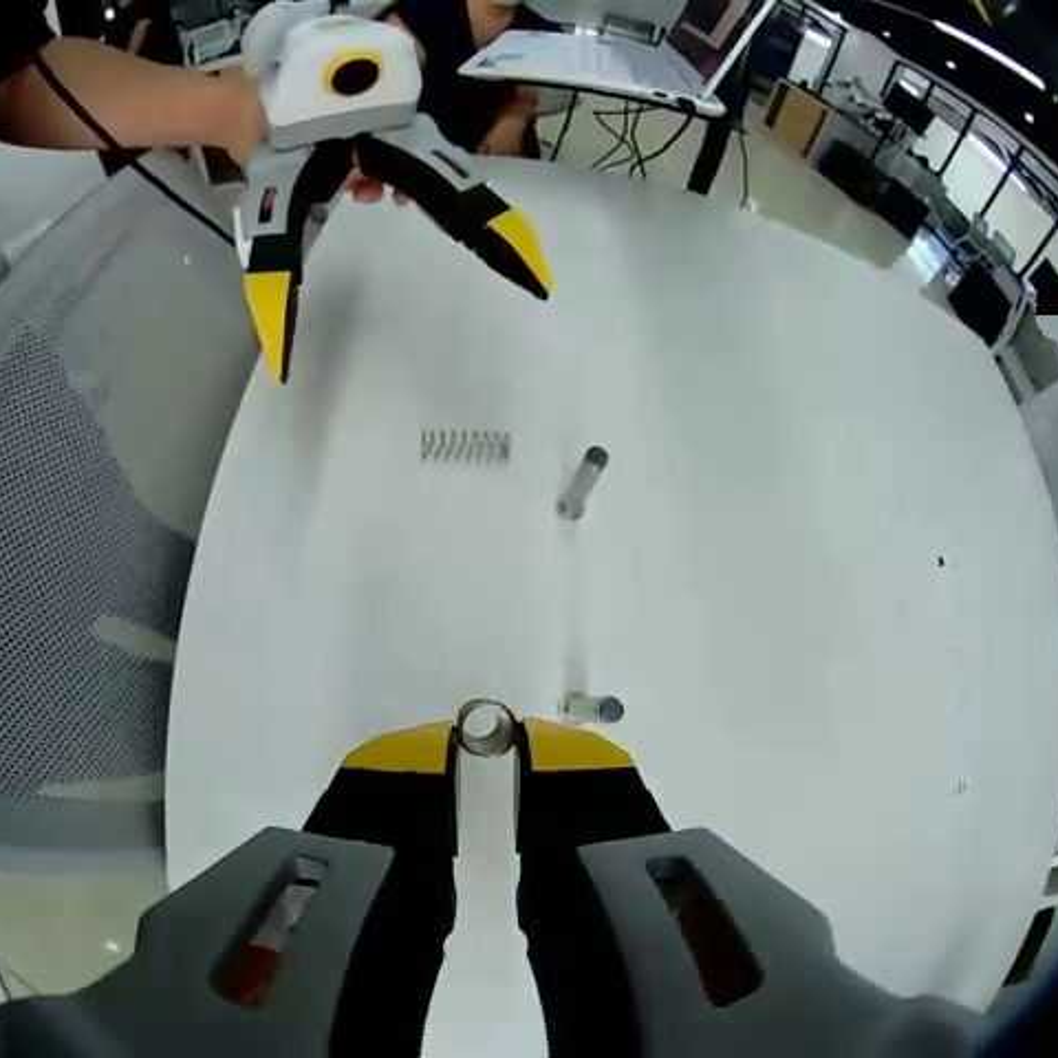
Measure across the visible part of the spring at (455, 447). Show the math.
Real size ≈ 5.2 cm
Edge pixels: (422, 447), (510, 447)
Apparent size = 510 − 422 = 88 px
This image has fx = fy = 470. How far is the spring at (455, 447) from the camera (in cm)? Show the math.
Distance from the camera = focal length × real size ÷ apparent size = 470 × 5.2 ÷ 88 = 27.8 cm
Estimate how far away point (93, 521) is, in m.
0.20
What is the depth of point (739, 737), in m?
0.21
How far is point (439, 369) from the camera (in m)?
0.30
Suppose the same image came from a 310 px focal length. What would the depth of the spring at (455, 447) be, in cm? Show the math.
Distance from the camera = focal length × real size ÷ apparent size = 310 × 5.2 ÷ 88 = 18.3 cm
